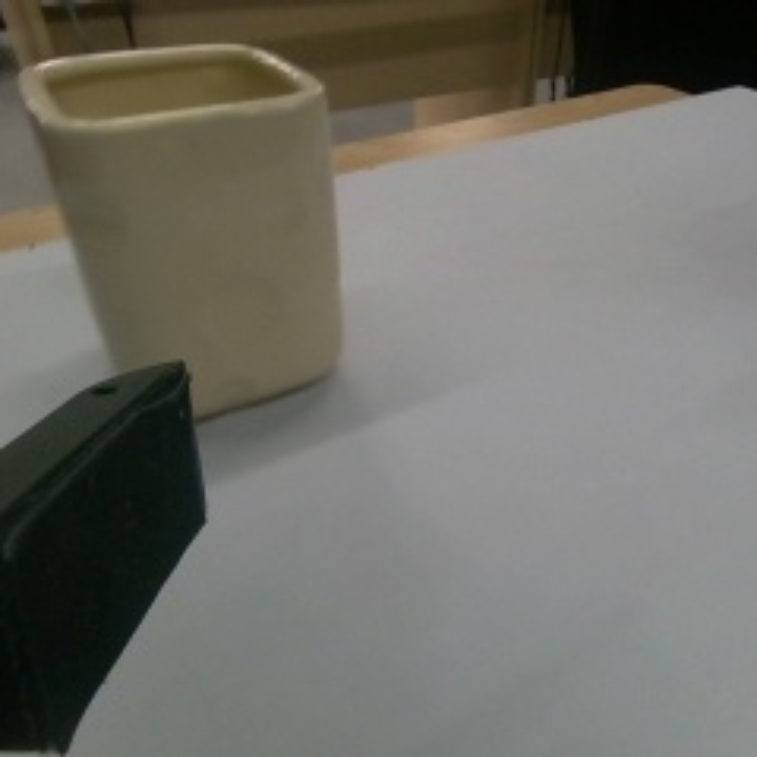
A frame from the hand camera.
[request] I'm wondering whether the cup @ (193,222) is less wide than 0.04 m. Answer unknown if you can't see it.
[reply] No.
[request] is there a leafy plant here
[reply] No.
